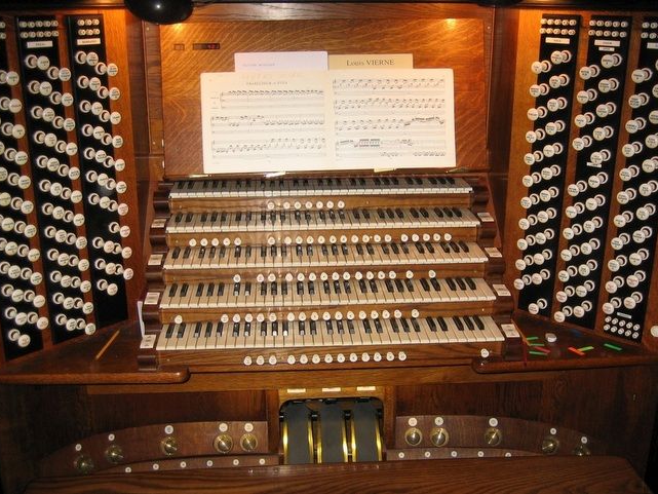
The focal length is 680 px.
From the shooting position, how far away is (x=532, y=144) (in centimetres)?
283

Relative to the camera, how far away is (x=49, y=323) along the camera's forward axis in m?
2.71

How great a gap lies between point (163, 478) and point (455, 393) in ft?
4.57

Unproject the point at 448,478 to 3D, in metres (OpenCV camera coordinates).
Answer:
(0.42, 0.82, 2.38)

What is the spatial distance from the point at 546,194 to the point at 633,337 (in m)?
0.69

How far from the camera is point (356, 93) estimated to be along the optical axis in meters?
2.86

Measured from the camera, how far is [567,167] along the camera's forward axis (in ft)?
9.16

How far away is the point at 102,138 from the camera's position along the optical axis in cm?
268

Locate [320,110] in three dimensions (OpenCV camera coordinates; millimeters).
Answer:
(-35, -577, 2853)

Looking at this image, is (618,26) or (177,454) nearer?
(618,26)

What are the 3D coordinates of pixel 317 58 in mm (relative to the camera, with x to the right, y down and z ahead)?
(-48, -796, 2846)

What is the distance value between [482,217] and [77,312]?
1743 mm

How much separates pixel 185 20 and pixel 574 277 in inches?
76.3

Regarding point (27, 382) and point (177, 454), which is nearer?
point (27, 382)

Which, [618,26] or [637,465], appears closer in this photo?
[618,26]

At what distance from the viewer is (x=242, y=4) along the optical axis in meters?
2.86

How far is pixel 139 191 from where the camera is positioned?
2.83m

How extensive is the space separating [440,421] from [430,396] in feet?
0.41

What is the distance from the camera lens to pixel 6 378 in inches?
101

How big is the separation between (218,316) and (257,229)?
0.39 metres

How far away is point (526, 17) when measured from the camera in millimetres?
2707
